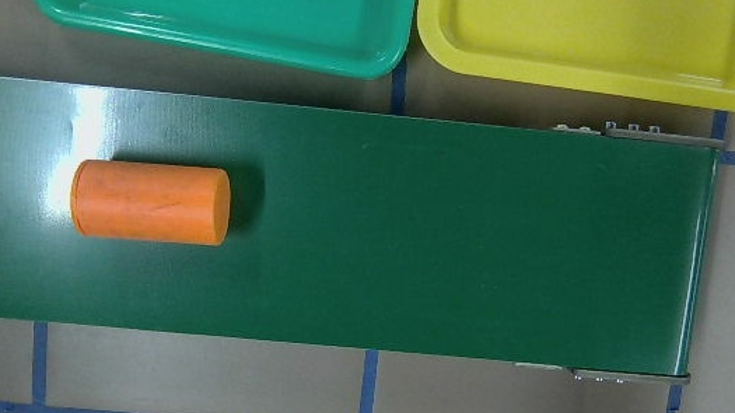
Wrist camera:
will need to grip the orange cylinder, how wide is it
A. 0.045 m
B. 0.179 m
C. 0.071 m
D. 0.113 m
A. 0.045 m
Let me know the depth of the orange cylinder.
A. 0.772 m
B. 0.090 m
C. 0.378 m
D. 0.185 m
C. 0.378 m
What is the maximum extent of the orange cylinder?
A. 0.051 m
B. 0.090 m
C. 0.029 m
B. 0.090 m
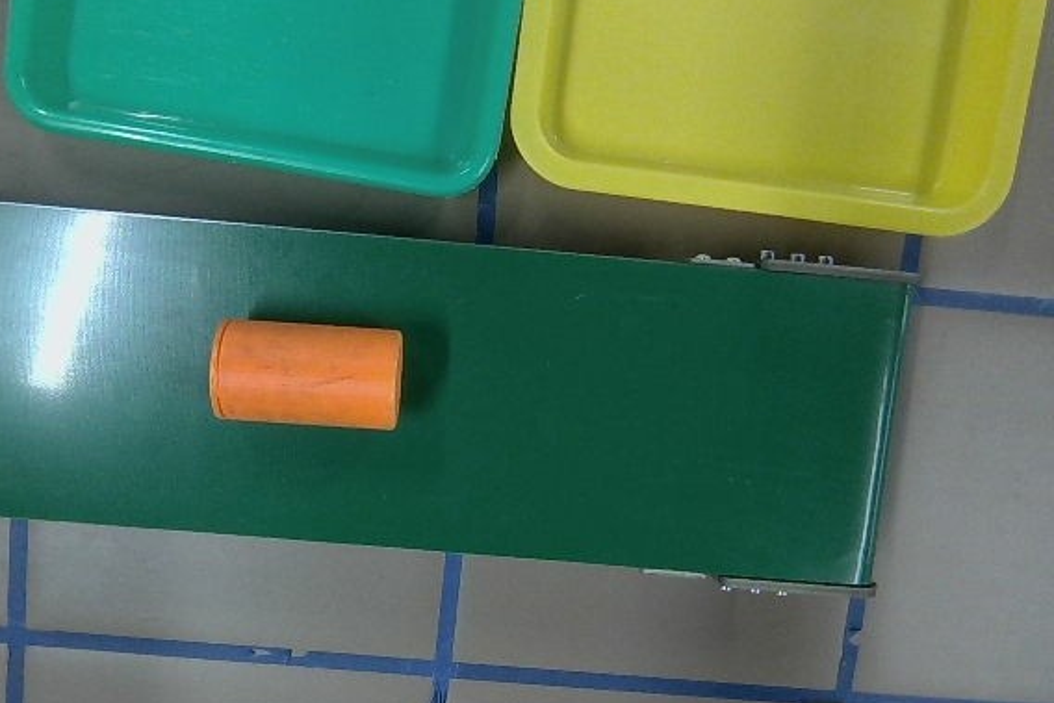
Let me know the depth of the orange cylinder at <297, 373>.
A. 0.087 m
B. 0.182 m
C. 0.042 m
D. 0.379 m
D. 0.379 m
